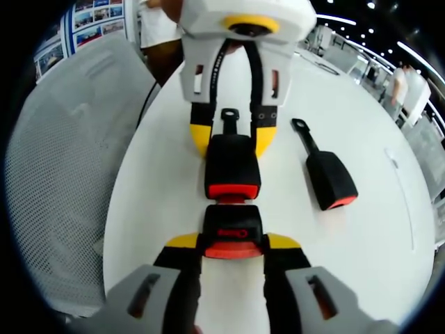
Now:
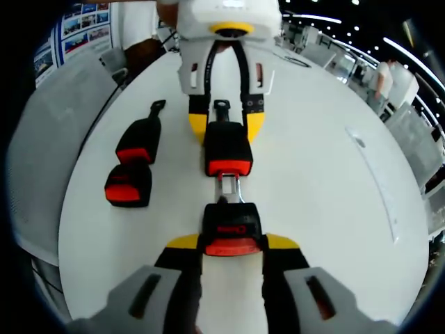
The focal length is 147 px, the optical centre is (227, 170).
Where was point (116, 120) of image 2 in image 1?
[169, 126]
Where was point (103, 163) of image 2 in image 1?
[171, 193]
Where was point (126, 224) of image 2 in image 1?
[237, 277]
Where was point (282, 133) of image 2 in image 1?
[353, 161]
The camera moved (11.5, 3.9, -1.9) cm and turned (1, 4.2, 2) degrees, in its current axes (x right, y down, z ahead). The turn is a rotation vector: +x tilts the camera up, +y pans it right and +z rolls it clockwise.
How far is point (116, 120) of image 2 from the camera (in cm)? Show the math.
In image 1: (169, 126)
Lens distortion: too large to triangulate
Depth by eye ≈ 21.8 cm
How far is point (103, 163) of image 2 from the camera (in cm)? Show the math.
In image 1: (171, 193)
Lens distortion: too large to triangulate
Depth by eye ≈ 16.3 cm
